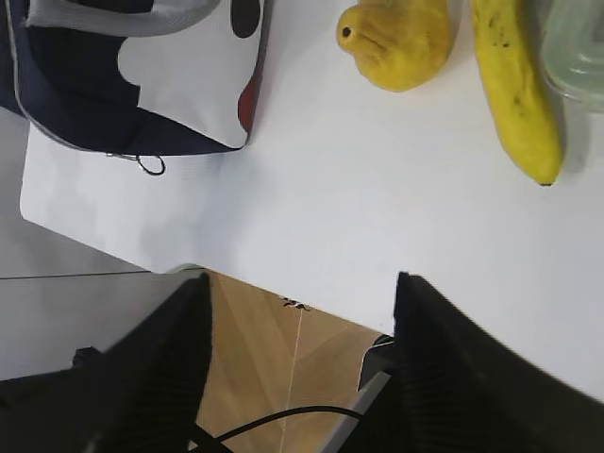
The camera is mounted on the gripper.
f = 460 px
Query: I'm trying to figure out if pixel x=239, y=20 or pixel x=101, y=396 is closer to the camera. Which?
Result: pixel x=101, y=396
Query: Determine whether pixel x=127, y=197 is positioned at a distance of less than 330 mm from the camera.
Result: no
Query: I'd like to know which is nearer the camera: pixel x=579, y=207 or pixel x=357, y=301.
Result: pixel x=579, y=207
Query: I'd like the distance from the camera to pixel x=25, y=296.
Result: 1247 mm
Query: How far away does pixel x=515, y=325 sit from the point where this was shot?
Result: 292 mm
